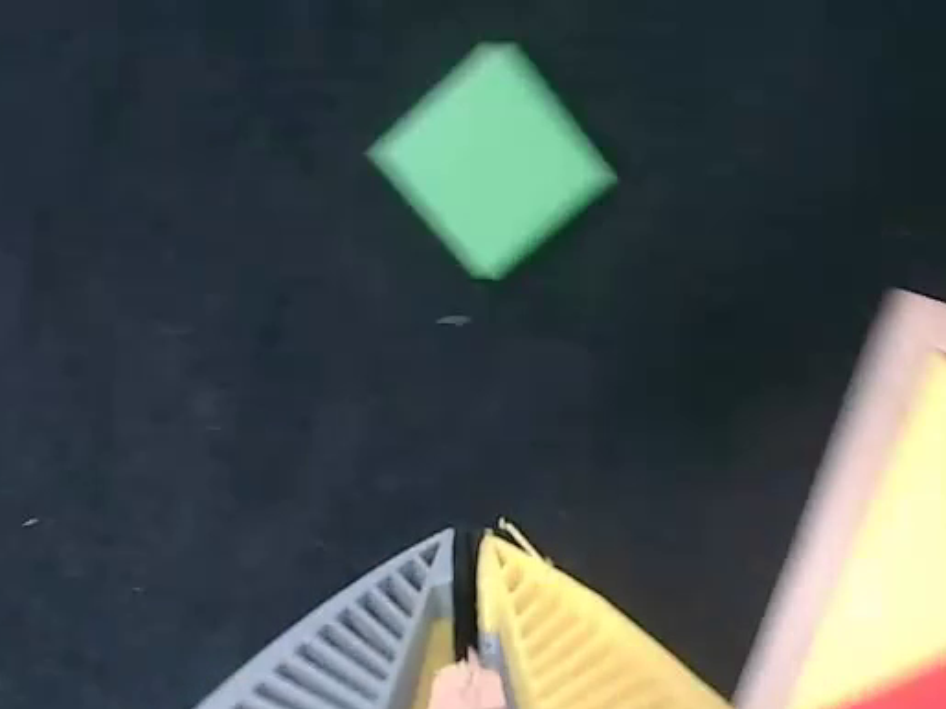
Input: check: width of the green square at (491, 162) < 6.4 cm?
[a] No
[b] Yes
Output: b
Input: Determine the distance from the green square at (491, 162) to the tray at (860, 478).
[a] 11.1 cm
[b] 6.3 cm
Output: a
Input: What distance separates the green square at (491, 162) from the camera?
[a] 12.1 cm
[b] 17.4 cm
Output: b
